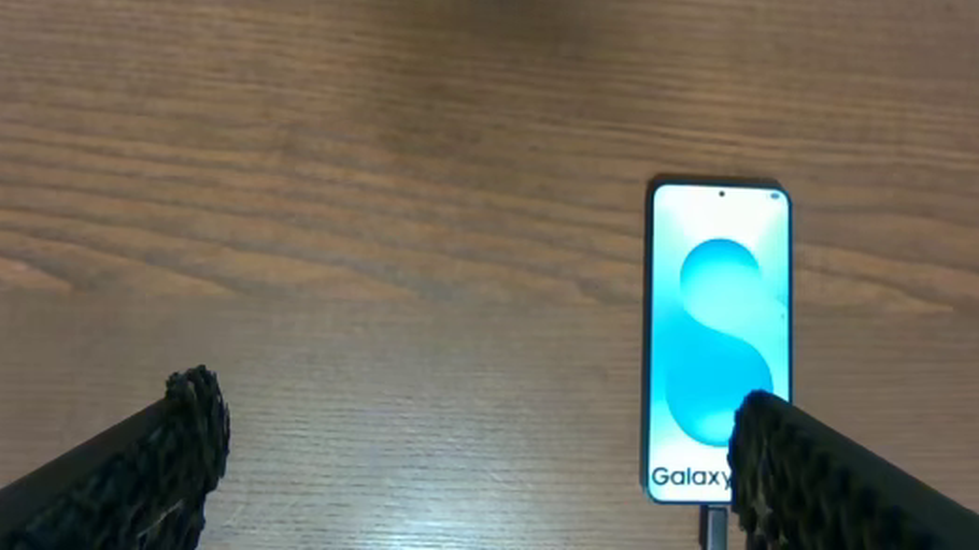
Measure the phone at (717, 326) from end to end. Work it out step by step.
Physical size: about 15.8 cm
Opposite edges: (714, 501), (721, 179)
Apparent size = sqrt((721 - 714)^2 + (501 - 179)^2) = 322 px
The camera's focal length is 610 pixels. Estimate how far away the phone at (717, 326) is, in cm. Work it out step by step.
Distance = focal length * physical size / apparent size = 610 * 15.8 / 322 = 29.9 cm
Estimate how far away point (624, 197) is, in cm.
31.1
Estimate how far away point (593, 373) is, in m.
0.301
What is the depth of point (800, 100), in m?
0.325
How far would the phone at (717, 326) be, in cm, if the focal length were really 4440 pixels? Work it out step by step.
Distance = focal length * physical size / apparent size = 4440 * 15.8 / 322 = 217.9 cm
